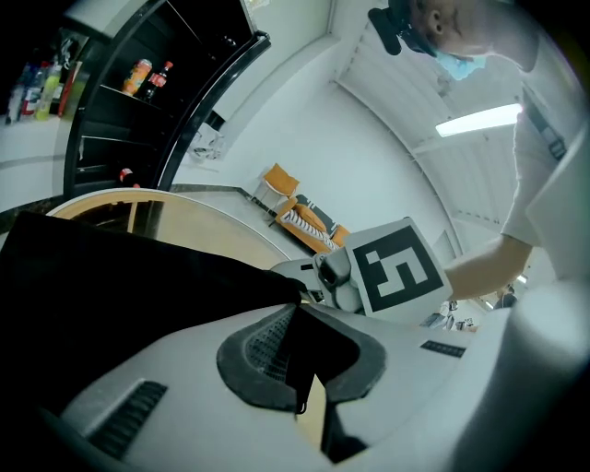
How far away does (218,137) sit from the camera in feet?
3.200

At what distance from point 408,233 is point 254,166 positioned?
239.9cm

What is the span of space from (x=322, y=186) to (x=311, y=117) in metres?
1.215

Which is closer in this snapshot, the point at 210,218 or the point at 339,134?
the point at 210,218

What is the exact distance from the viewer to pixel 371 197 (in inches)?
93.72

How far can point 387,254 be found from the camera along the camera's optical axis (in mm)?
88

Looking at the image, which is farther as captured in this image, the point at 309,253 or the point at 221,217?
the point at 309,253

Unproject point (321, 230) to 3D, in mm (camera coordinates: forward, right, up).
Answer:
(2035, 378, 59)

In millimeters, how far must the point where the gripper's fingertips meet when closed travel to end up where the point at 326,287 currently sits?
22

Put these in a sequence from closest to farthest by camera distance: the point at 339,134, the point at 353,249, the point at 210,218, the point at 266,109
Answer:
the point at 353,249 → the point at 210,218 → the point at 266,109 → the point at 339,134

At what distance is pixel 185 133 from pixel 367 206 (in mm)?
2713

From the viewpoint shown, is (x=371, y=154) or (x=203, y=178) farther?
(x=371, y=154)

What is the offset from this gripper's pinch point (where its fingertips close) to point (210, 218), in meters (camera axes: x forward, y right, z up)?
(0.253, -0.251, 0.099)

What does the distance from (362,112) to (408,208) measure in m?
2.110

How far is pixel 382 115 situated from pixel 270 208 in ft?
8.759

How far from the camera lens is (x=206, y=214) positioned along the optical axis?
352 millimetres

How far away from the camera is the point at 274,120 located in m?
1.489

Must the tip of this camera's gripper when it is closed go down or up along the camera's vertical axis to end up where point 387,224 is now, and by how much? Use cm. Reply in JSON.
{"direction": "up", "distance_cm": 6.1}

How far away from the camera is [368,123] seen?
195.7 cm

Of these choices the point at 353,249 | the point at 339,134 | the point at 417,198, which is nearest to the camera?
the point at 353,249

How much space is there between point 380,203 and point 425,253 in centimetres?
286.2

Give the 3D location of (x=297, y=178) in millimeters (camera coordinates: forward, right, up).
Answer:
(2275, 28, 946)

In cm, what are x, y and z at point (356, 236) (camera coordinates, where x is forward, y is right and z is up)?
(10.8, 4.9, -0.2)

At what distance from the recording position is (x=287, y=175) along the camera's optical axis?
2.155 meters

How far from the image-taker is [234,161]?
1.504m

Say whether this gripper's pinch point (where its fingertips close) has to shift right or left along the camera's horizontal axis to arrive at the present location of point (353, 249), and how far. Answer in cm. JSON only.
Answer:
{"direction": "right", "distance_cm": 3.7}

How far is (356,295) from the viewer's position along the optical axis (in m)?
0.099
